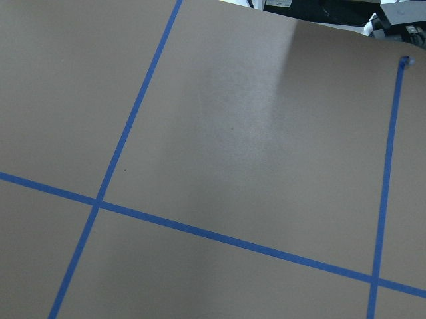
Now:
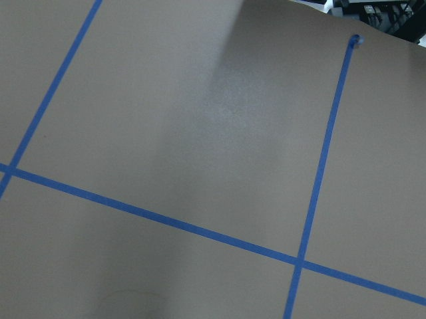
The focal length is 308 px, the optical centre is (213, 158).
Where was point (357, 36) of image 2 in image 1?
[407, 57]
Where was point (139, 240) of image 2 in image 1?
[219, 263]
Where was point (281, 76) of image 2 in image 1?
[337, 99]
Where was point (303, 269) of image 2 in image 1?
[379, 288]
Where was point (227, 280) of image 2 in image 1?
[306, 300]
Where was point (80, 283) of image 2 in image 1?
[168, 307]
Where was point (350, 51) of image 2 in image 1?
[401, 72]
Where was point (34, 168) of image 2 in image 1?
[118, 200]
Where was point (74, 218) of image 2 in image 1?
[158, 245]
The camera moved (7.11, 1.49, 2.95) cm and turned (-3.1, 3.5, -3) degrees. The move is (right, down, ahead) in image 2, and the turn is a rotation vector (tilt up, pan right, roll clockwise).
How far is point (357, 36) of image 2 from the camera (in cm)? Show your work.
In image 1: (407, 57)
Lens distortion: small
Without the rotation = (407, 57) rotated by (3.1, -3.5, 3) degrees = (390, 52)
Disparity in x = 390 - 357 = 33 px
Pixels from centre = 390 - 213 = 177 px
Depth = (focal length * move right - pixels from centre * move ahead) / disparity = (308 * 7.11 - 177 * 2.95) / 33 = (2189.88 - 522.15) / 33 = 1667.73 / 33 = 50.5 cm
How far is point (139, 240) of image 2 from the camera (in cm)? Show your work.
In image 1: (219, 263)
Lens distortion: small
Without the rotation = (219, 263) rotated by (3.1, -3.5, 3) degrees = (195, 245)
Disparity in x = 195 - 139 = 56 px
Pixels from centre = 195 - 213 = -18 px
Depth = (focal length * move right - pixels from centre * move ahead) / disparity = (308 * 7.11 - (-18) * 2.95) / 56 = (2189.88 - (-53.1)) / 56 = 2242.98 / 56 = 40.1 cm
